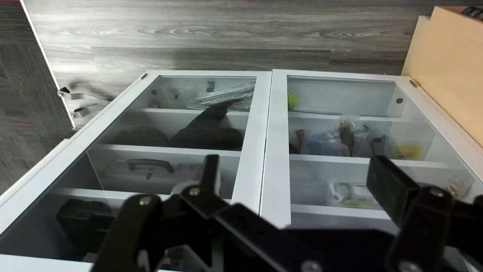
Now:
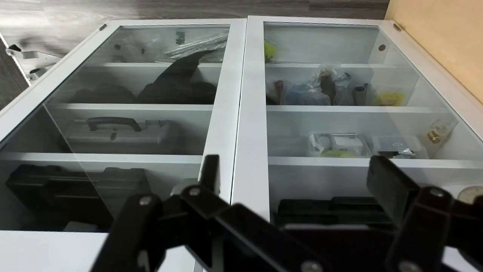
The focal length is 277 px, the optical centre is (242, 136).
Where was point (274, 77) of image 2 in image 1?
[296, 126]
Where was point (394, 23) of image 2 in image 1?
[411, 79]
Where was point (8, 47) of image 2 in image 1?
[59, 89]
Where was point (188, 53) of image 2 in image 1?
[216, 100]
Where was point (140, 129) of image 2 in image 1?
[173, 171]
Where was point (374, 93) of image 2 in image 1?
[392, 145]
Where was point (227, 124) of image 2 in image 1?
[254, 171]
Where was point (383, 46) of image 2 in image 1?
[400, 99]
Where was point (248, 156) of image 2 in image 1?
[272, 203]
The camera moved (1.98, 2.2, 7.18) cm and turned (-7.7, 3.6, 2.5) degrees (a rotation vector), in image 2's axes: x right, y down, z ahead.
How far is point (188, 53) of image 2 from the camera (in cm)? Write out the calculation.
Same point in image 1: (216, 100)
Lens distortion: small
Corrected for the turn = (216, 100) rotated by (7.7, -3.6, -2.5) degrees = (195, 62)
Shift in y = 62 - 53 = 9 px, too small to triangulate
Estimated depth ≈ 116.6 cm
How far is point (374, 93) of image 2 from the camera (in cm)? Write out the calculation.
Same point in image 1: (392, 145)
Lens distortion: small
Corrected for the turn = (392, 145) rotated by (7.7, -3.6, -2.5) degrees = (370, 102)
Shift in y = 102 - 93 = 9 px, too small to triangulate
Estimated depth ≈ 102.1 cm
